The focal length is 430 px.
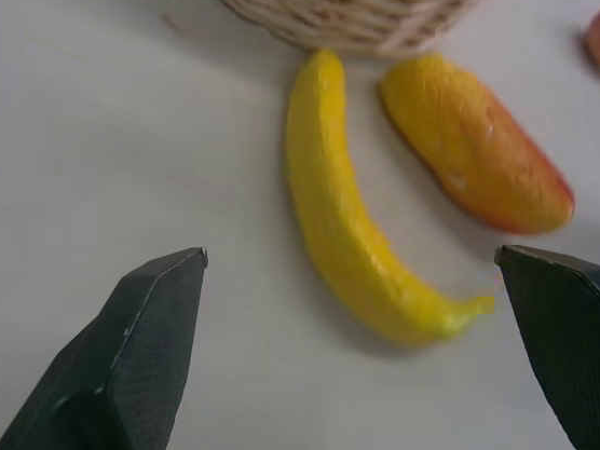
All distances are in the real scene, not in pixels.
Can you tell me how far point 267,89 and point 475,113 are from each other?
101 millimetres

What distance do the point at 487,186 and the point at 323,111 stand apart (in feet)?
0.279

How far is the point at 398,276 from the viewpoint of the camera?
0.527 ft

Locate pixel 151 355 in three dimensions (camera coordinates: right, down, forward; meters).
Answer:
(-0.024, 0.021, 0.068)

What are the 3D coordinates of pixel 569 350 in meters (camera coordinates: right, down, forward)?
(0.047, 0.022, 0.073)

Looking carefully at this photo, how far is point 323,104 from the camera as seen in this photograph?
19.1 centimetres

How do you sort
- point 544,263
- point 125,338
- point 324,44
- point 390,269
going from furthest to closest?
point 324,44
point 390,269
point 544,263
point 125,338

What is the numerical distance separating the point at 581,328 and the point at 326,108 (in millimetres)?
143

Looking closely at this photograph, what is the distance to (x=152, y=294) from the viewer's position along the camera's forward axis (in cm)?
7.0

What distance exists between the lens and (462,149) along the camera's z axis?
20.3 cm

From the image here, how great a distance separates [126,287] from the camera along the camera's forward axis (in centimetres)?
7.2

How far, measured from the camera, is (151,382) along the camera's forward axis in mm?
67

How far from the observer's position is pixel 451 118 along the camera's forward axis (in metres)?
0.204

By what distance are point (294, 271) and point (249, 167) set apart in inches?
2.00

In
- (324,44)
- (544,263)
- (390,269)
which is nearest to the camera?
(544,263)

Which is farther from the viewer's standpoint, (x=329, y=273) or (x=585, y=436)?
(x=329, y=273)

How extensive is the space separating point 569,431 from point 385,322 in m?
0.094

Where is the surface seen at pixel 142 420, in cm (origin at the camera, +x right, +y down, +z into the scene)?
(-2.4, 3.0, 6.4)

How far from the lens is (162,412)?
0.071 meters

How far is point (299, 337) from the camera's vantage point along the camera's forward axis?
172mm

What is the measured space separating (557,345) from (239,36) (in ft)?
0.661

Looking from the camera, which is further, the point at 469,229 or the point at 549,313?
the point at 469,229
